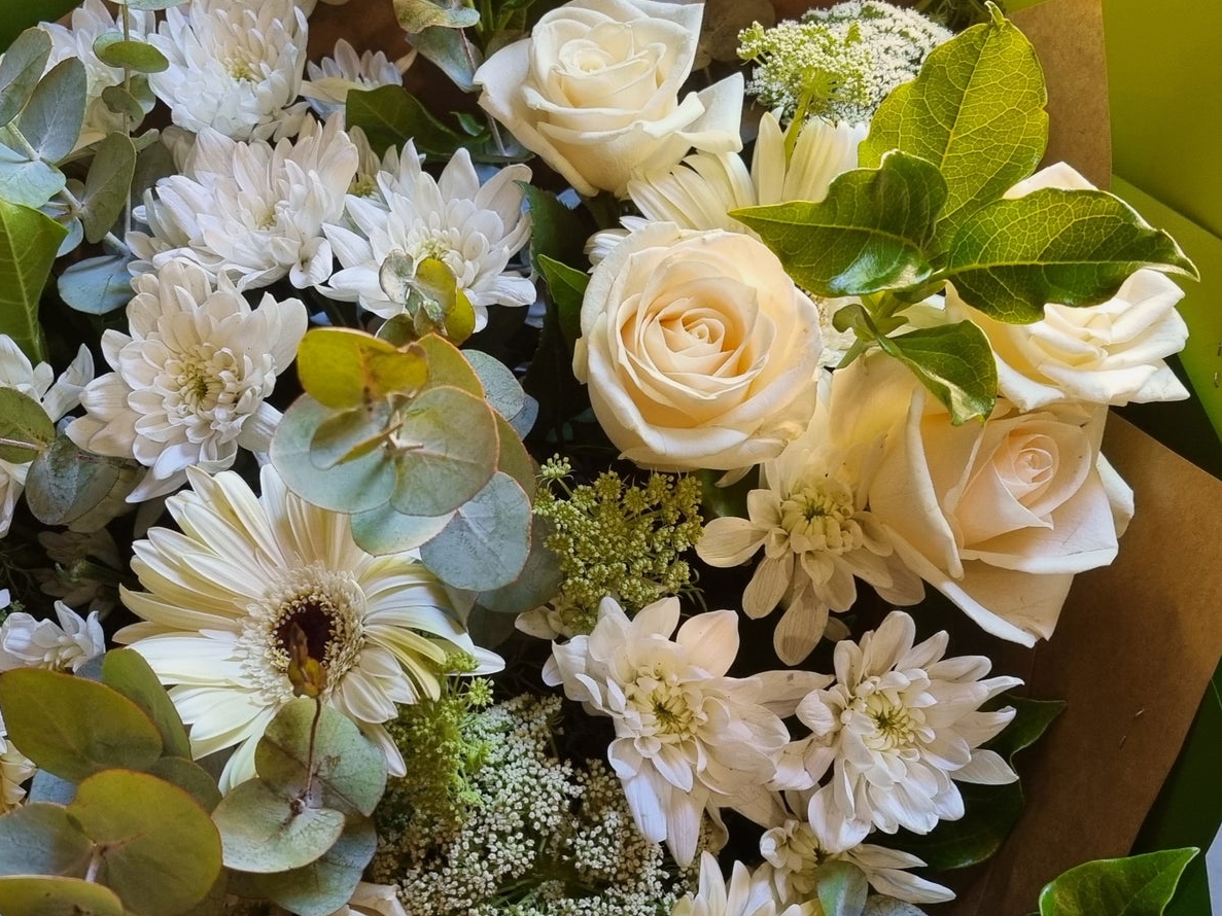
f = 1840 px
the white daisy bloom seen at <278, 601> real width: 9.3 cm
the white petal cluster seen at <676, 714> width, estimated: 6.8 cm
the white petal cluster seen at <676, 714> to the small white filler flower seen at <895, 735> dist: 5.8 cm
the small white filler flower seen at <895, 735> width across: 6.1 cm
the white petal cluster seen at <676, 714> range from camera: 46.4 cm
